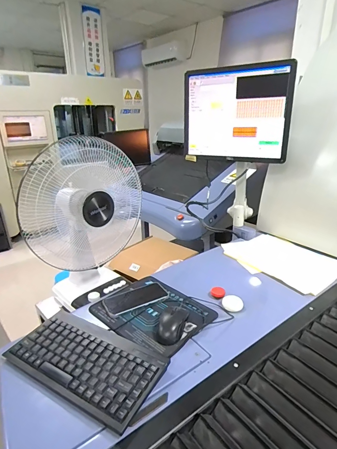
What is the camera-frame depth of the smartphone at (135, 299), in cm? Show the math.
Edges: (105, 309), (163, 288)
Actual size across the view ~ 15.8 cm
Size in the image = sqrt((163 - 105)**2 + (309 - 288)**2) = 62 px
Focal length ~ 290 px
Depth = focal length * actual size / size in the image = 290 * 15.8 / 62 = 73.9 cm
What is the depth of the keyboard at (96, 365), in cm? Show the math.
Edges: (21, 338), (136, 413)
Actual size across the view ~ 26.1 cm
Size in the image = sqrt((136 - 21)**2 + (413 - 338)**2) = 137 px
Depth = focal length * actual size / size in the image = 290 * 26.1 / 137 = 55.2 cm
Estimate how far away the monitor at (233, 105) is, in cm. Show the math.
Edges: (184, 109), (292, 109)
Actual size across the view ~ 37.4 cm
Size in the image = 292 - 184 = 108 px
Depth = focal length * actual size / size in the image = 290 * 37.4 / 108 = 100.4 cm
